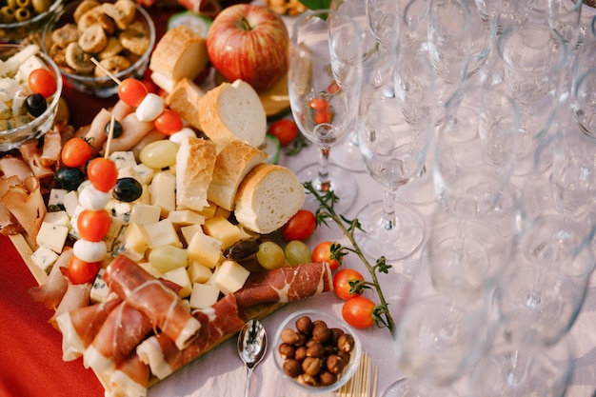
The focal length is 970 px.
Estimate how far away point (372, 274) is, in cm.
87.0
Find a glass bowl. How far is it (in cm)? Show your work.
Location: (329, 325)
Opposite edges: (281, 324), (352, 375)
Size in pixels = sqrt((352 - 281)**2 + (375 - 324)**2) = 87 px
Physical size ~ 7.4 cm
Depth = focal length * physical size / size in pixels = 970 * 7.4 / 87 = 82.5 cm
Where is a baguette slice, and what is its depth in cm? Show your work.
Location: (194, 172)
Opposite edges: (189, 208), (198, 138)
Size in pixels = sqrt((198 - 189)**2 + (208 - 138)**2) = 71 px
Physical size ~ 6.5 cm
Depth = focal length * physical size / size in pixels = 970 * 6.5 / 71 = 88.8 cm
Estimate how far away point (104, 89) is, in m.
1.047
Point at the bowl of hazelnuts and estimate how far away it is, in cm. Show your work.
Location: (316, 350)
Opposite edges: (277, 329), (354, 371)
Size in pixels = sqrt((354 - 277)**2 + (371 - 329)**2) = 88 px
Physical size ~ 7.4 cm
Depth = focal length * physical size / size in pixels = 970 * 7.4 / 88 = 81.6 cm
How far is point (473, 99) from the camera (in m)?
0.909
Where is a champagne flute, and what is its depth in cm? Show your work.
Location: (326, 95)
Opposite edges: (322, 9), (339, 211)
Size in pixels = sqrt((339 - 322)**2 + (211 - 9)**2) = 203 px
Physical size ~ 18.5 cm
Depth = focal length * physical size / size in pixels = 970 * 18.5 / 203 = 88.4 cm
